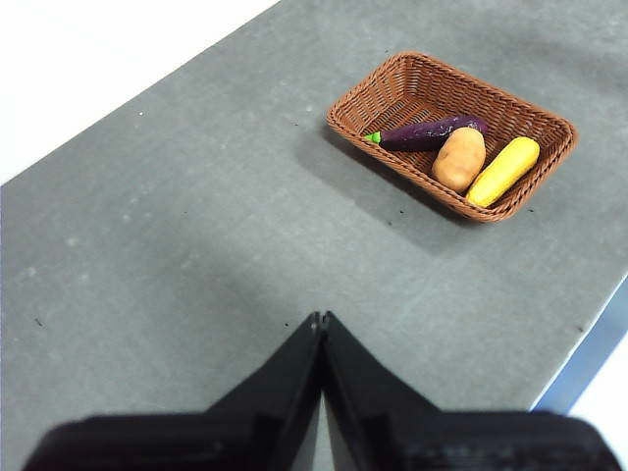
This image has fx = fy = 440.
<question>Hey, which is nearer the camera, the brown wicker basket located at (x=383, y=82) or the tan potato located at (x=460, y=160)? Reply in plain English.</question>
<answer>The tan potato is nearer.</answer>
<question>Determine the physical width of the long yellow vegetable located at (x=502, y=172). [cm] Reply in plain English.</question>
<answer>3.8 centimetres wide.</answer>
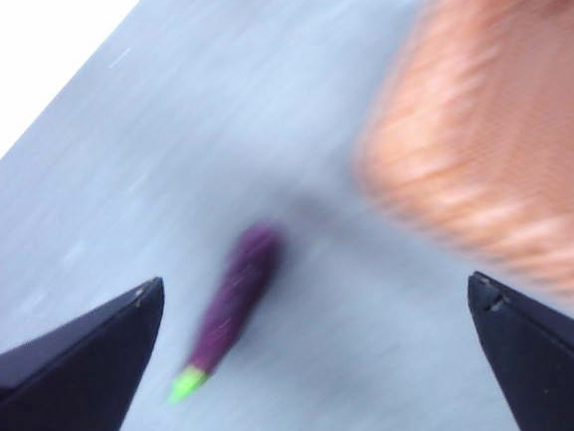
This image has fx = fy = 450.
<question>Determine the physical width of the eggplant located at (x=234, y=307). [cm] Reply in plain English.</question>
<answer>3.8 centimetres wide.</answer>
